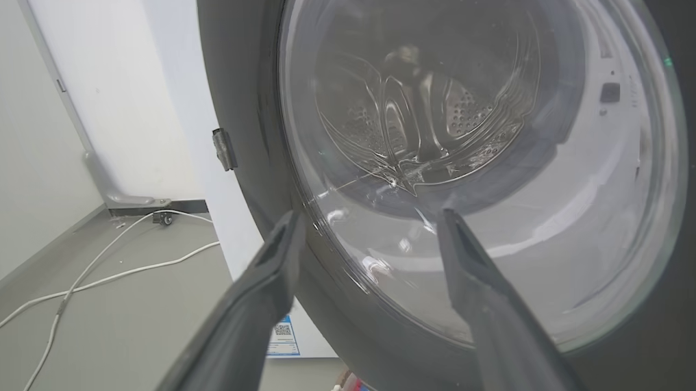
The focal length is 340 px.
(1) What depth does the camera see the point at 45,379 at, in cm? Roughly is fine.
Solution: Roughly 69 centimetres.
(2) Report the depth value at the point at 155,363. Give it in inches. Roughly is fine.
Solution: Roughly 27 inches.
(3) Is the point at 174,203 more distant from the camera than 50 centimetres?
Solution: Yes.
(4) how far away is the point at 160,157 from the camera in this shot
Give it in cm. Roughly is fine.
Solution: Roughly 113 centimetres.
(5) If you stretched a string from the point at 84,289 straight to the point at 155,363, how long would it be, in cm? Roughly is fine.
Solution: Roughly 40 centimetres.
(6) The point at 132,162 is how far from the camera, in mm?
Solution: Roughly 1148 millimetres.
